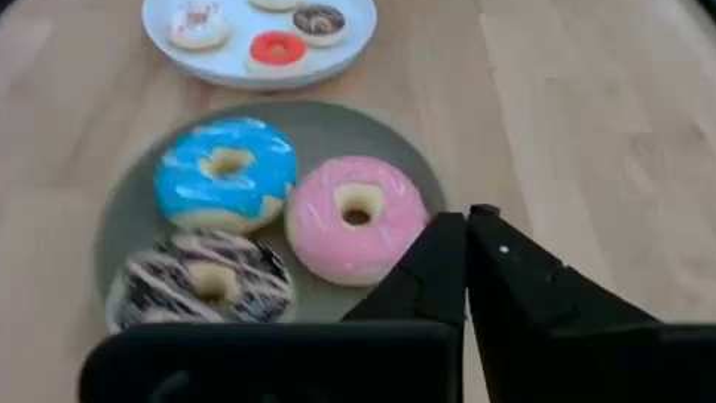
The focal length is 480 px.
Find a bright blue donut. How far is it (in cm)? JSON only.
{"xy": [230, 202], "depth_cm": 26.0}
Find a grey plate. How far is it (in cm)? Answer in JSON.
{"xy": [330, 130], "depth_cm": 34.1}
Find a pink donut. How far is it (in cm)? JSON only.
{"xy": [357, 214], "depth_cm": 28.3}
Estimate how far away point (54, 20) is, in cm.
39.7
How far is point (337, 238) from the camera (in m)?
0.260
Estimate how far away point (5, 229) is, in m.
0.269
